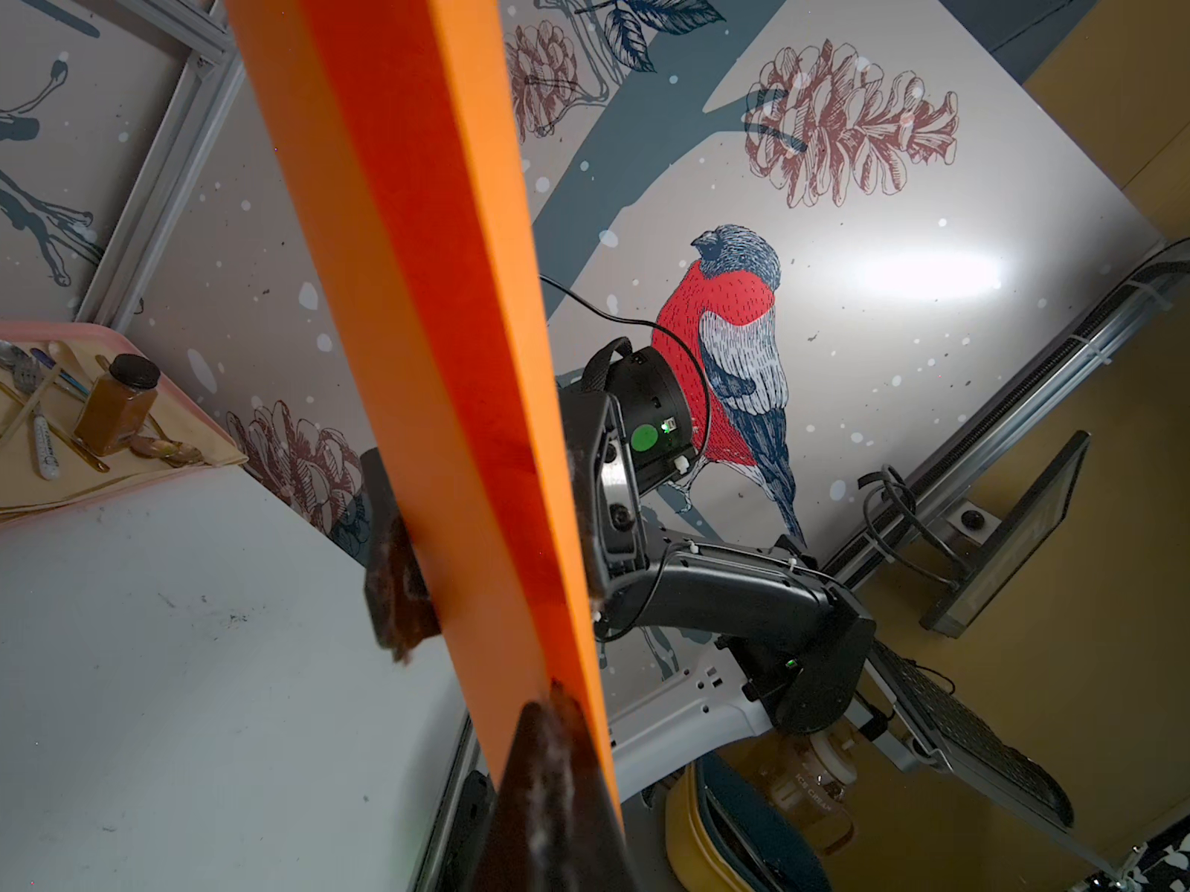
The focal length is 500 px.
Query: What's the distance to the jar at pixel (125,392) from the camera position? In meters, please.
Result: 0.540 meters.
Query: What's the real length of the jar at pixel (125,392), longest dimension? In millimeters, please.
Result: 115 millimeters.
